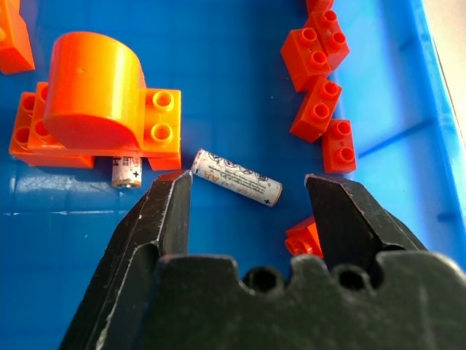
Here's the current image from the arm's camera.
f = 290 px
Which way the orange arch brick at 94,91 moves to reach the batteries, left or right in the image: right.
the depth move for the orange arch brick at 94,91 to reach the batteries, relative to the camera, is farther
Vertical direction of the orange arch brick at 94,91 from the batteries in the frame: up
